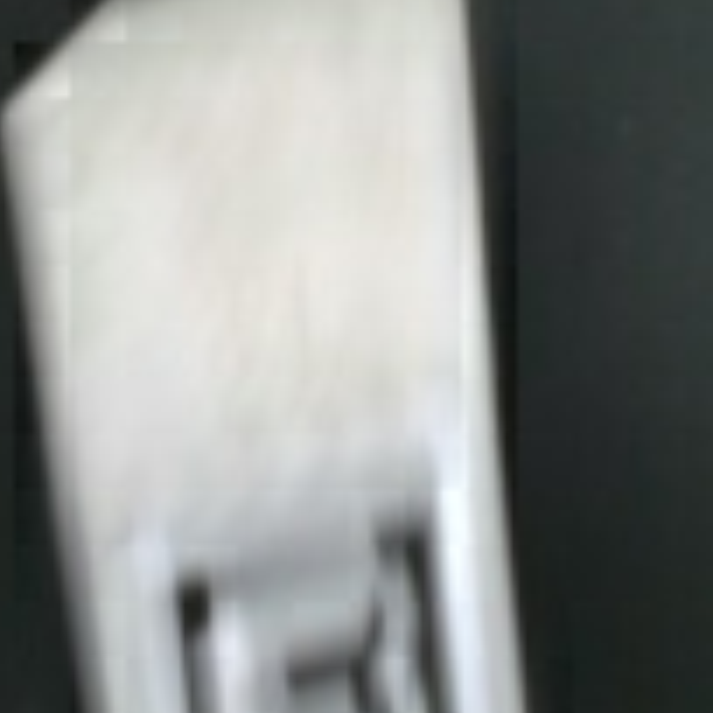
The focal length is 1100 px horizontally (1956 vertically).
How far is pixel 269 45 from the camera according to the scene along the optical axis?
0.093 meters

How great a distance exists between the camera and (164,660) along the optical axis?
0.314ft

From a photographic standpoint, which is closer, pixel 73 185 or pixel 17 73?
pixel 73 185

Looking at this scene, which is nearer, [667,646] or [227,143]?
[227,143]

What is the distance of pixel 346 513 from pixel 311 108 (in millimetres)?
20

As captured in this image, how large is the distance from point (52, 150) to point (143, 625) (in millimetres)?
24

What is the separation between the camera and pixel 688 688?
11.6 centimetres

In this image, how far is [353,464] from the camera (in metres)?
0.095

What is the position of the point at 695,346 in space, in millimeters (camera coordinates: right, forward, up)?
(34, 113, 1)

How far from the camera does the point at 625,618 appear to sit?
4.57 inches

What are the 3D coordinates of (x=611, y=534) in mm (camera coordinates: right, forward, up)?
(26, 116, -10)

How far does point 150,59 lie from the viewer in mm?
93

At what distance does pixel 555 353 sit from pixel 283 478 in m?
0.034

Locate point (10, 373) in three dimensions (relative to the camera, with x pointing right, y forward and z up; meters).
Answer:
(-0.039, 0.123, -0.001)

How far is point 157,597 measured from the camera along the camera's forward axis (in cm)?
9.5

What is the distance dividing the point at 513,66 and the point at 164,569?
1.83 inches

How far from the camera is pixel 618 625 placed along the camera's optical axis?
116 millimetres

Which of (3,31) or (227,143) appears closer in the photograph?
(227,143)

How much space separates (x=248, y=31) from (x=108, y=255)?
0.016 m

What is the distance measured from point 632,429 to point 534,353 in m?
0.011

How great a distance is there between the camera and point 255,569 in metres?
0.095
